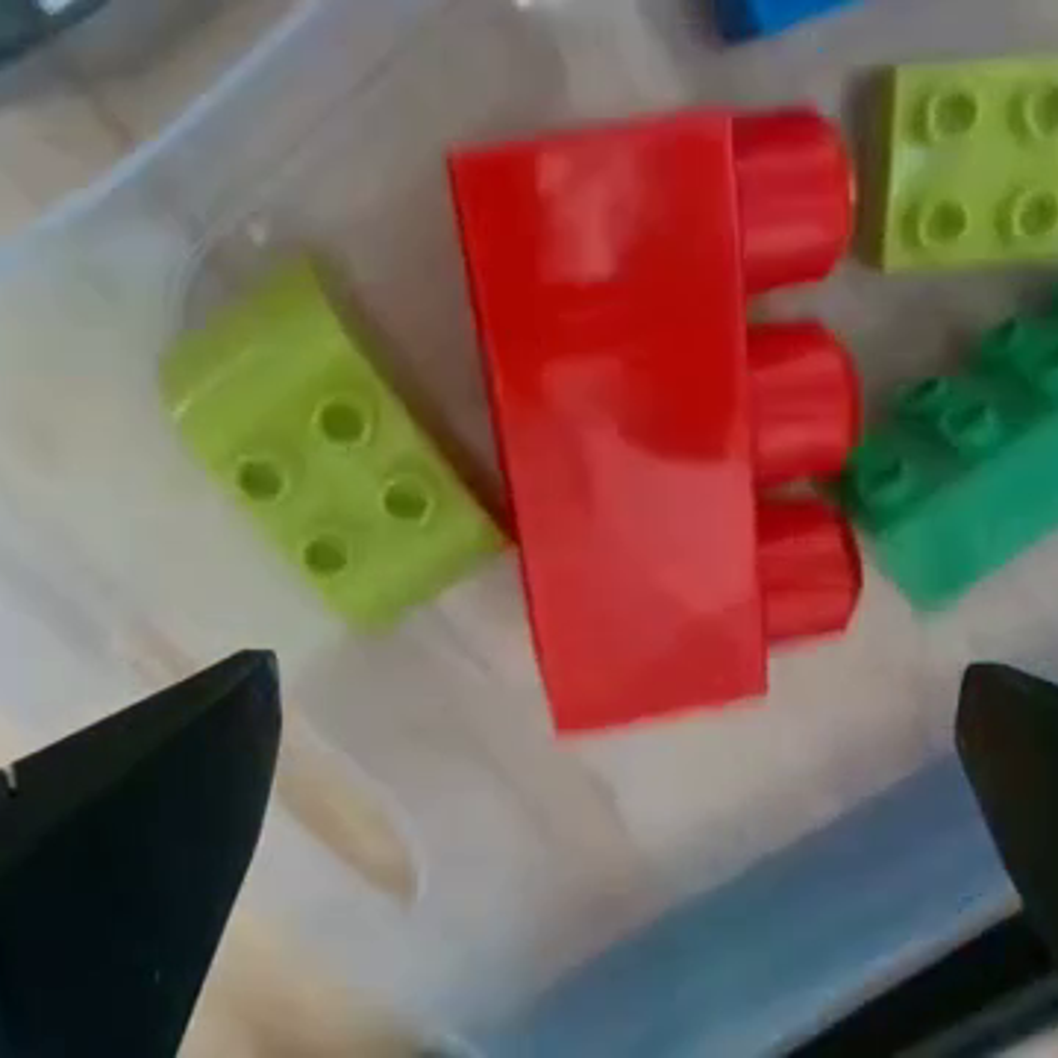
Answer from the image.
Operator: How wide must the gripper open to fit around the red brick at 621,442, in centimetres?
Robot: Close to 5.7 centimetres.
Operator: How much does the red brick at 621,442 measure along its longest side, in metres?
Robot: Probably 0.092 metres.
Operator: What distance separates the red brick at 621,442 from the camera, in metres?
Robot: That's 0.141 metres.
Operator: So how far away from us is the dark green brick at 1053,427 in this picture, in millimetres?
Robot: It's about 151 millimetres away.
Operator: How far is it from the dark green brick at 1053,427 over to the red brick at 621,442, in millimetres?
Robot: Roughly 71 millimetres.
